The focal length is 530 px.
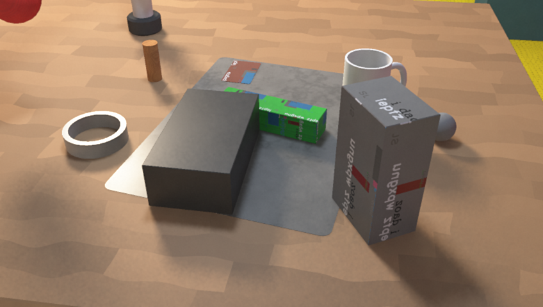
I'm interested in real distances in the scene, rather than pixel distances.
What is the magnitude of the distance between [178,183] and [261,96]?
0.799ft

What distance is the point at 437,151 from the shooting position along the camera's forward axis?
77.1 centimetres

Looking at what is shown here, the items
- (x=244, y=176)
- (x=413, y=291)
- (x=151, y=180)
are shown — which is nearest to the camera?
(x=413, y=291)

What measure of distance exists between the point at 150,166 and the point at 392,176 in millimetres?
283

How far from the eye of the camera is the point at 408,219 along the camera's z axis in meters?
0.62

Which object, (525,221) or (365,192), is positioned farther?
(525,221)

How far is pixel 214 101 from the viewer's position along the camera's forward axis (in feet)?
2.49

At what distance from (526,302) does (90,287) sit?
462 millimetres

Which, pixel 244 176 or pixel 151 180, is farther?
pixel 244 176

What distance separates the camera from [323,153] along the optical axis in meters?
0.77

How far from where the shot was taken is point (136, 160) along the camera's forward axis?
29.68 inches

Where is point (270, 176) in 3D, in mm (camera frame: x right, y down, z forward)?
(-1, 31, 724)

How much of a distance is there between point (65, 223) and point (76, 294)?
0.12m

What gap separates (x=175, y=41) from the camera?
108.9 centimetres

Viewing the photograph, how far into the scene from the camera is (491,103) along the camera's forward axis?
0.88 m

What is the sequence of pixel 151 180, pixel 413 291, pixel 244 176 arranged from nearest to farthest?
pixel 413 291 < pixel 151 180 < pixel 244 176

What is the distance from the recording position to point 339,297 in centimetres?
55.6

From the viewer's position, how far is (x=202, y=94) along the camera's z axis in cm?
77.4

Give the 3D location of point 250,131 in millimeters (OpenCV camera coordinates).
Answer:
(-29, -31, 736)

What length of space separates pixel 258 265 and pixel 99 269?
0.18 meters

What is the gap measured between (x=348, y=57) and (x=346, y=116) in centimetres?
22.0

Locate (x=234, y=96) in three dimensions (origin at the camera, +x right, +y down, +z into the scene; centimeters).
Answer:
(-5.5, -8.3, 77.0)
